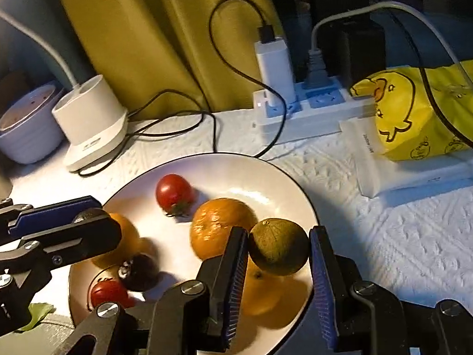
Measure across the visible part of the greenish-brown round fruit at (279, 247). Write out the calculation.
Actual size ≈ 2.5 cm
Edge pixels: (279, 218), (279, 276)
Apparent size = 276 - 218 = 58 px
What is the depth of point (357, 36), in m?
0.22
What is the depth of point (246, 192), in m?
0.21
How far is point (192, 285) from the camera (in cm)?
7.8
